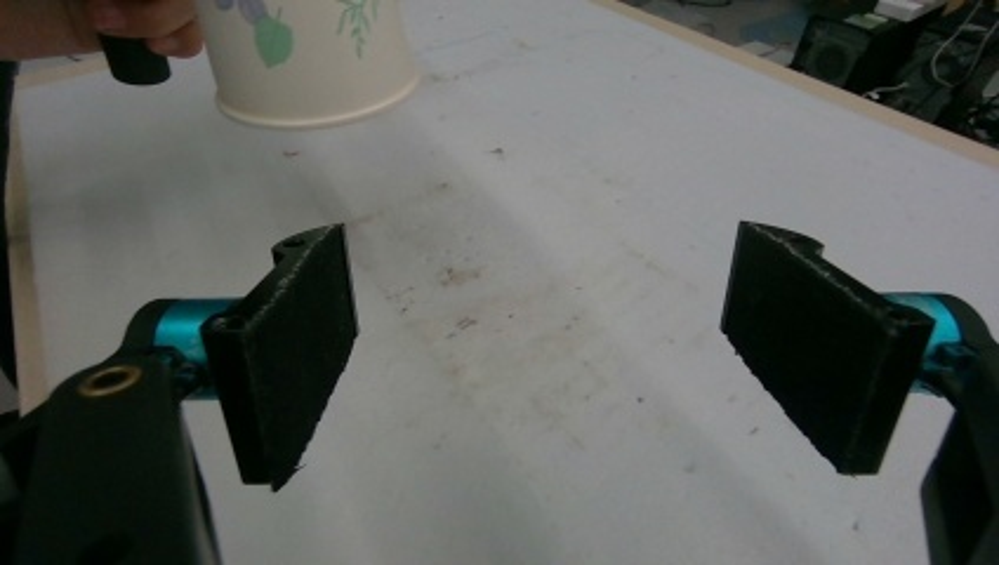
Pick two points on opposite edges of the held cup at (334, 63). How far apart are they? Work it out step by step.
Actual span ≈ 6.4 cm
Opposite edges: (210, 63), (413, 63)
Span in the image = 413 − 210 = 203 px
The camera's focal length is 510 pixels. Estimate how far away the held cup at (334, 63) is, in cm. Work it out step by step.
Distance from the camera = focal length × actual span ÷ span in the image = 510 × 6.4 ÷ 203 = 16.1 cm
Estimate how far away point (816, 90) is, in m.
0.397
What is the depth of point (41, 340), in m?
0.232
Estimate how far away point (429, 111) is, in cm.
37.3
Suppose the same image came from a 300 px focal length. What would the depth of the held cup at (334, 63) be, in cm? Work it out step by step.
Distance from the camera = focal length × actual span ÷ span in the image = 300 × 6.4 ÷ 203 = 9.5 cm
